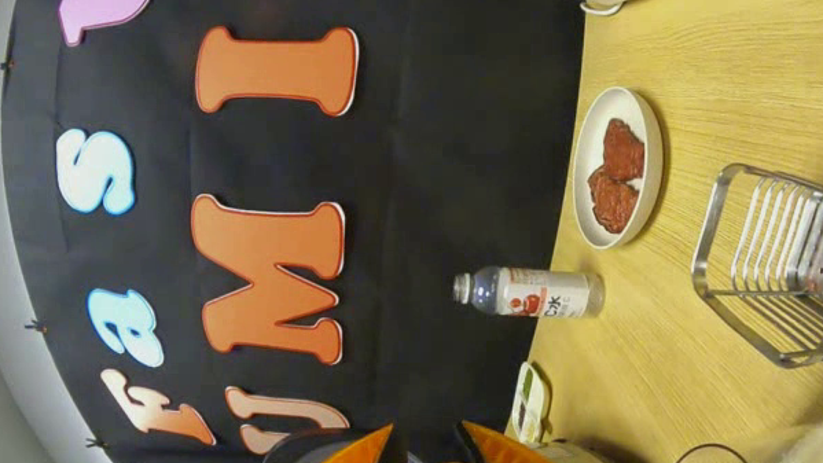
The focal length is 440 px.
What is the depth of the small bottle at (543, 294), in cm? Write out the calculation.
True span: about 19.4 cm
Edge pixels: (453, 288), (603, 298)
Span in the image = sqrt((603 - 453)^2 + (298 - 288)^2) = 150 px
Depth = focal length * true span / span in the image = 440 * 19.4 / 150 = 56.9 cm
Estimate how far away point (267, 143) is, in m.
0.707
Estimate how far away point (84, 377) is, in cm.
88.8
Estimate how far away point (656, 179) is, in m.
0.413
